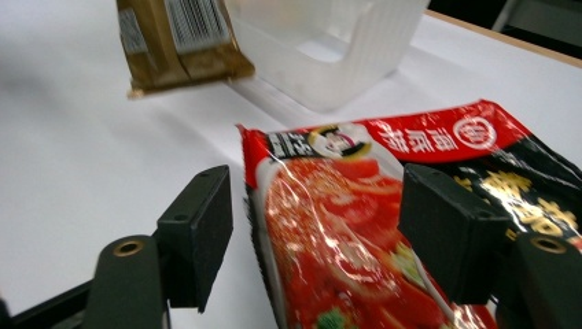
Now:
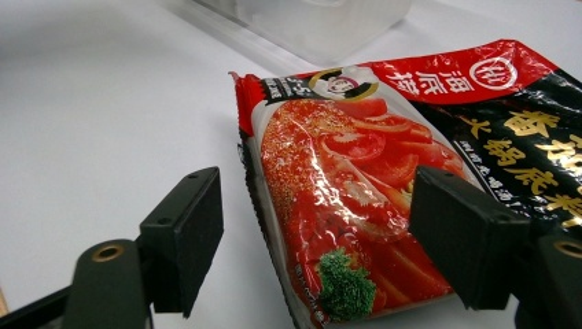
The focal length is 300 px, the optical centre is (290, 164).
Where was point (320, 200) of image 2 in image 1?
[318, 262]
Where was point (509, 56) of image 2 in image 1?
[488, 117]
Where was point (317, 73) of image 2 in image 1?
[316, 128]
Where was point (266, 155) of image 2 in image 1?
[270, 212]
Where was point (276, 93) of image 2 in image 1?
[279, 151]
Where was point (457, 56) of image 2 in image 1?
[443, 115]
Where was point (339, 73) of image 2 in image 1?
[336, 129]
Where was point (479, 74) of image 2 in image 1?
[462, 133]
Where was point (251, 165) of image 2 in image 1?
[256, 220]
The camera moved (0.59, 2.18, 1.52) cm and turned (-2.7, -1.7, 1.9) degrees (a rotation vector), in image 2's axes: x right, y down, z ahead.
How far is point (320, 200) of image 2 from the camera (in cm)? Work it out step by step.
In image 1: (318, 262)
Lens distortion: small
Corrected for the turn = (318, 262) rotated by (2.7, 1.7, -1.9) degrees = (330, 246)
Parallax in y = 246 - 200 = 46 px
Pixels from centre = 246 - 164 = 82 px
Depth = (focal length * move down - pixels from centre * move ahead) / parallax = (300 * 2.18 - 82 * 1.52) / 46 = (654 - 124.64) / 46 = 529.36 / 46 = 11.5 cm
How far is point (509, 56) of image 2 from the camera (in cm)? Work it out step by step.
In image 1: (488, 117)
Lens distortion: small
Corrected for the turn = (488, 117) rotated by (2.7, 1.7, -1.9) degrees = (501, 94)
Parallax in y = 94 - 56 = 38 px
Pixels from centre = 94 - 164 = -70 px
Depth = (focal length * move down - pixels from centre * move ahead) / parallax = (300 * 2.18 - (-70) * 1.52) / 38 = (654 - (-106.4)) / 38 = 760.4 / 38 = 20.0 cm
